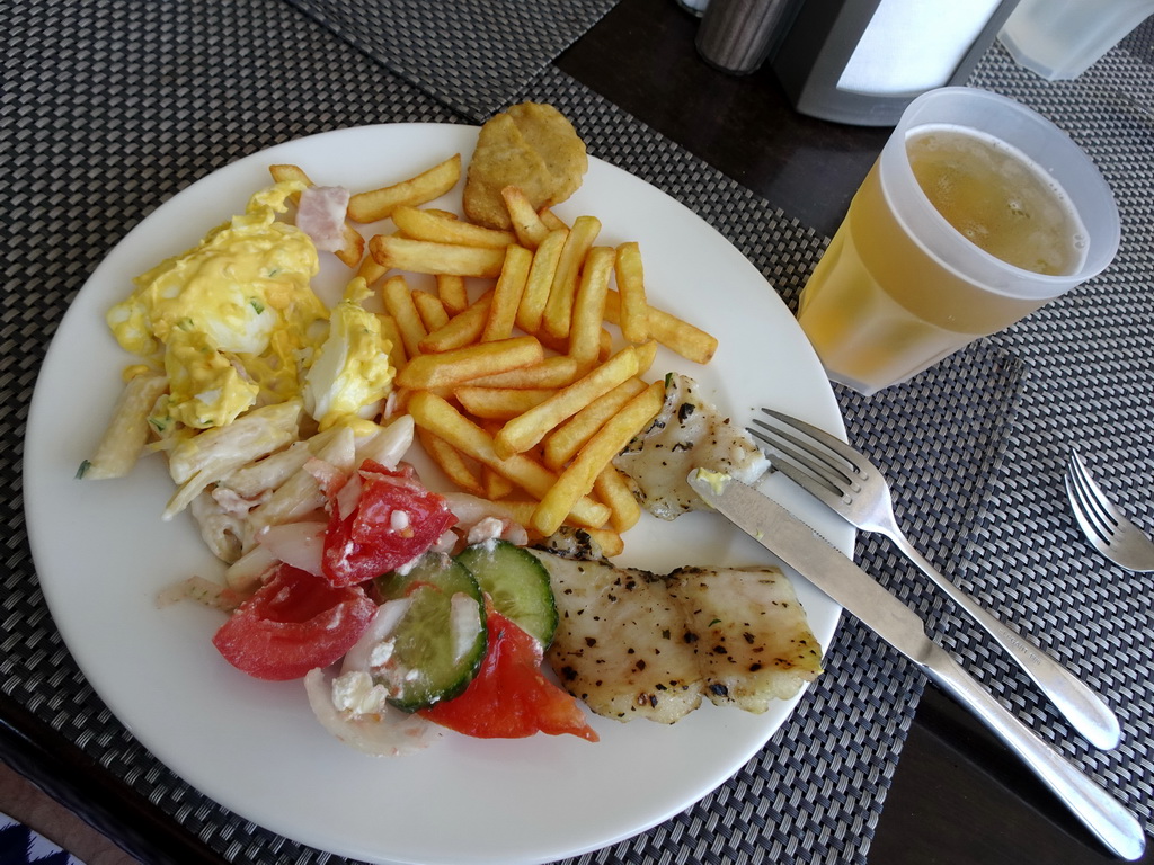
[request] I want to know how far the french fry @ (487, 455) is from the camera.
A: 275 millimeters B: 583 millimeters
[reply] A
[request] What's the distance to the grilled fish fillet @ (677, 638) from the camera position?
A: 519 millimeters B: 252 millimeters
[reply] B
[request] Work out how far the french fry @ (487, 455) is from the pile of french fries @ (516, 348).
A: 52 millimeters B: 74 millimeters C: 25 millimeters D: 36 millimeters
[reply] D
